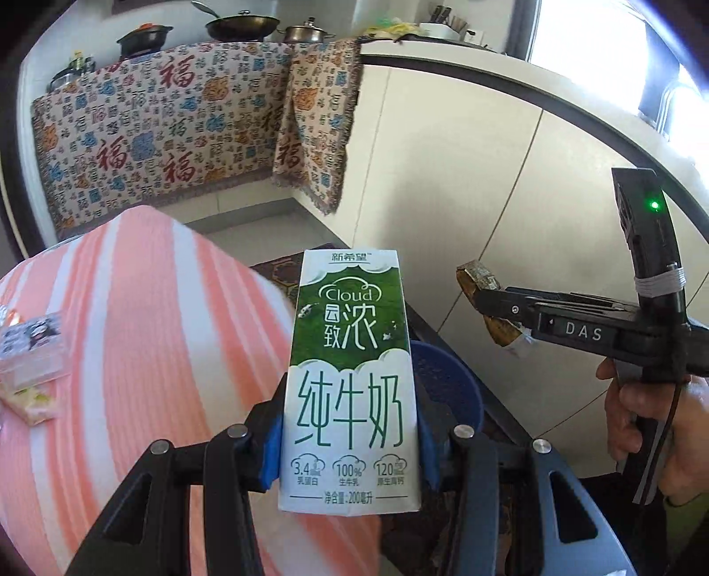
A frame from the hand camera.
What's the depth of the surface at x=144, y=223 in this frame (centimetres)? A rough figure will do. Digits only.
27
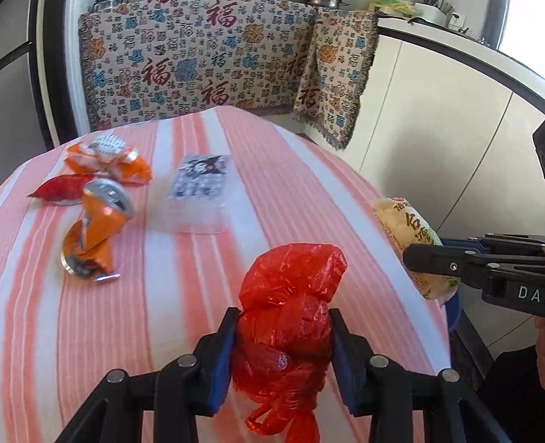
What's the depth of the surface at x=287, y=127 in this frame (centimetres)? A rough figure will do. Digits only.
120
